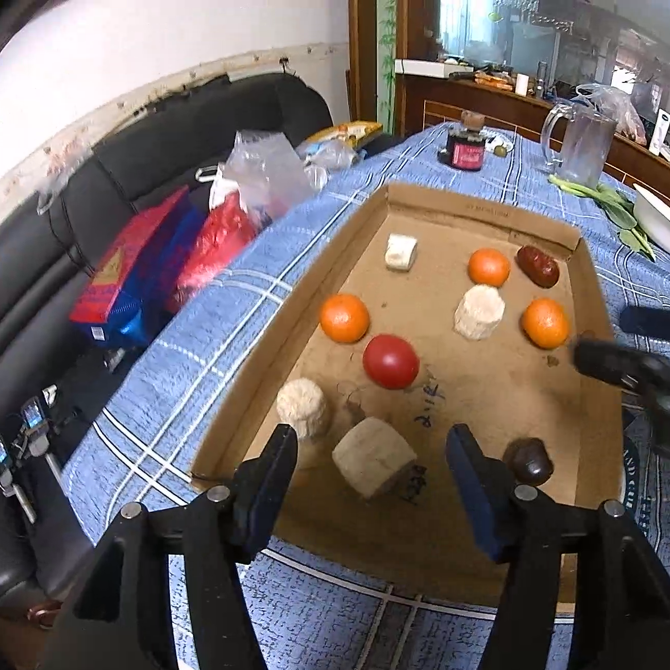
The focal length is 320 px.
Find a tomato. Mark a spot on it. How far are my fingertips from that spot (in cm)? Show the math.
Where the fingertips would meet: pixel (372, 429), depth ≈ 13.1 cm
Tomato: pixel (389, 359), depth ≈ 17.1 cm
Ahead = object depth - fingertip depth = 17.1 - 13.1 = 4.0 cm
Right of the fingertips ≈ 1.0 cm
Down from the fingertips ≈ -2.8 cm
Total distance = √(ahead² + right² + down²) = √(4.0² + 1.0² + (-2.8)²) = 5.0 cm
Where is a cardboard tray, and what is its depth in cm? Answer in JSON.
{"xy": [504, 387], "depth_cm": 18.7}
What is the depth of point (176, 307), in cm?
57.2
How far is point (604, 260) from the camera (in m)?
0.280
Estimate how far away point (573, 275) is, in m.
0.249
